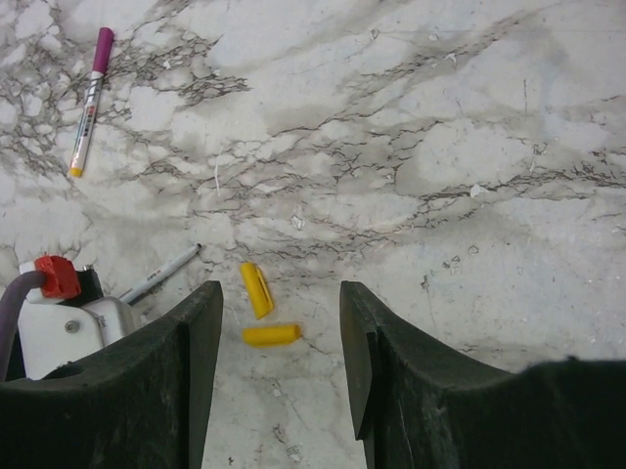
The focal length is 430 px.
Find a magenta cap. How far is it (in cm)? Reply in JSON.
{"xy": [107, 34], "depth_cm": 39.2}
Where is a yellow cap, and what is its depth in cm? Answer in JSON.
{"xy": [271, 336], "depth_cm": 30.0}
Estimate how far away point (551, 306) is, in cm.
24.4
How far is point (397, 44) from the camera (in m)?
0.292
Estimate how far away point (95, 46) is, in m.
0.408
